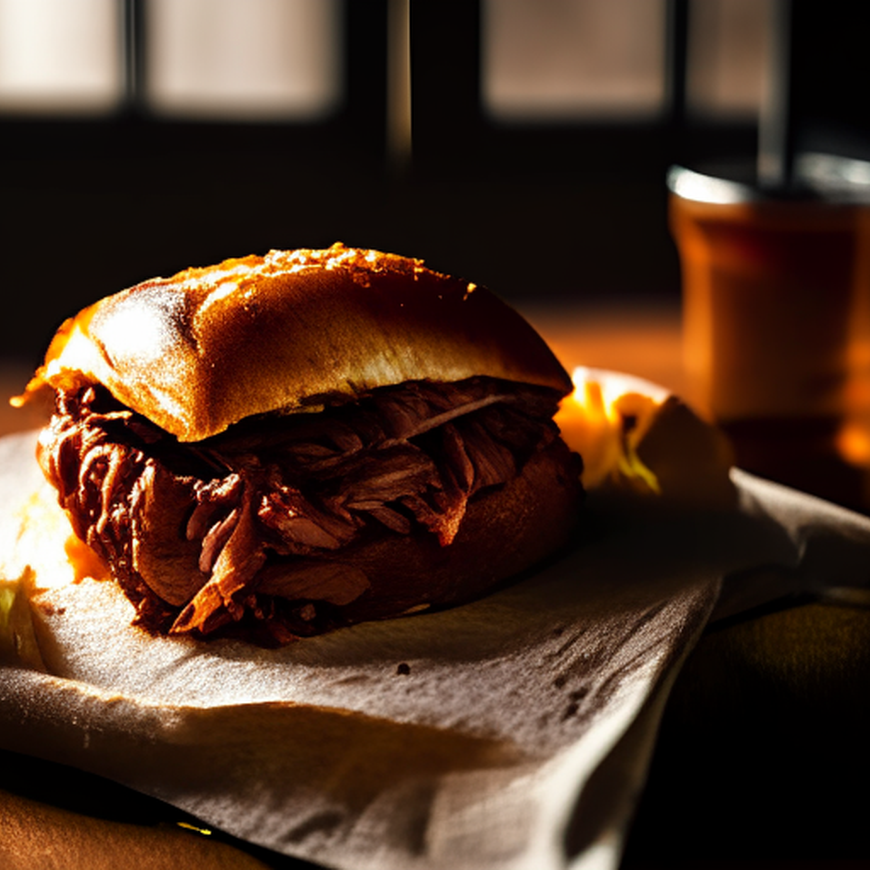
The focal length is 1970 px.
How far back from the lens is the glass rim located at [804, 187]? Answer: Roughly 640 mm
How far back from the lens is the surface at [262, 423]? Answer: Roughly 462 mm
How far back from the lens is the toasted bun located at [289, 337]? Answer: Roughly 461 mm
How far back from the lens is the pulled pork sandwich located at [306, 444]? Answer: Roughly 459 mm
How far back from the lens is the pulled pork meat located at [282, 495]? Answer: Roughly 446 mm
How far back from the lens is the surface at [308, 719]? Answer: Roughly 411 mm
